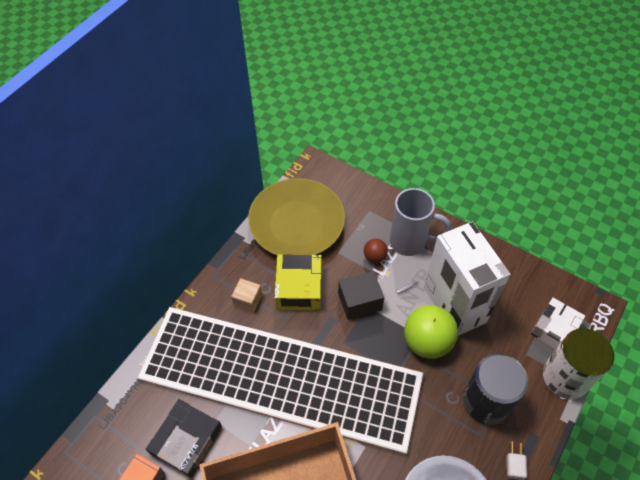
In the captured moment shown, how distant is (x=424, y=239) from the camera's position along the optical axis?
112.2cm

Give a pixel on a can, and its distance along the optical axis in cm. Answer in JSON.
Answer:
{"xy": [578, 363], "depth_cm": 92.3}

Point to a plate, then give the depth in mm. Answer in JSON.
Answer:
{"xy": [296, 217], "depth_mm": 1192}

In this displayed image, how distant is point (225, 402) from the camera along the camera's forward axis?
996mm

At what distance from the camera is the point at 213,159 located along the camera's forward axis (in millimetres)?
1288

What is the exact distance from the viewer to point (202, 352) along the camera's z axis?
3.409 ft

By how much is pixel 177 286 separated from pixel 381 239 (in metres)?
0.498

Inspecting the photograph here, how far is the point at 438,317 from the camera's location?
1.000m

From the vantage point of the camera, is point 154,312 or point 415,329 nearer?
point 415,329

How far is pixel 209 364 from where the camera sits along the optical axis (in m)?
1.028

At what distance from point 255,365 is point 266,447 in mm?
157

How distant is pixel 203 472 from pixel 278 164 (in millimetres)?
1450

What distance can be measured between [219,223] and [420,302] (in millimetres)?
544

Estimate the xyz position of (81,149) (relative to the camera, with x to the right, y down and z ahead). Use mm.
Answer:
(-350, -133, 944)

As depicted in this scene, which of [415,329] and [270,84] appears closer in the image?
[415,329]

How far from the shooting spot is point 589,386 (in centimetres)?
96.0

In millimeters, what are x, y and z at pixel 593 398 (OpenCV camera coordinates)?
(748, 433, 1759)

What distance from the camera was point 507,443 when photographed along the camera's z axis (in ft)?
3.186

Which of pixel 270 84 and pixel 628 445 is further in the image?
pixel 270 84
